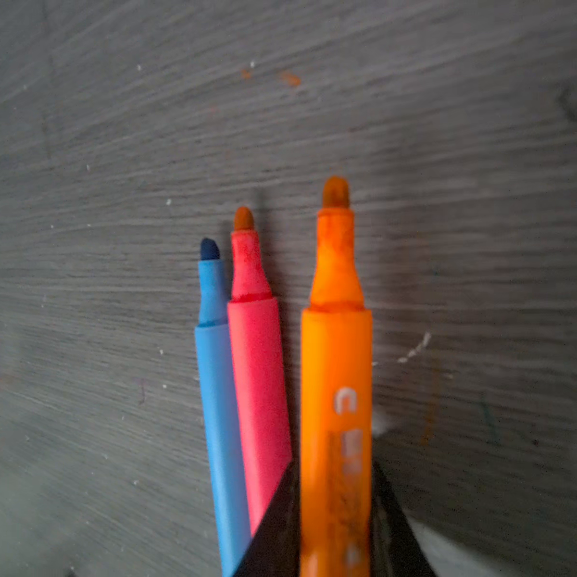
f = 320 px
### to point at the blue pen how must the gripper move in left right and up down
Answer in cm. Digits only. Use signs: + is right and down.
-3.8, -3.0

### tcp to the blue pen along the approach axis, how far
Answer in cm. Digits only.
2.5

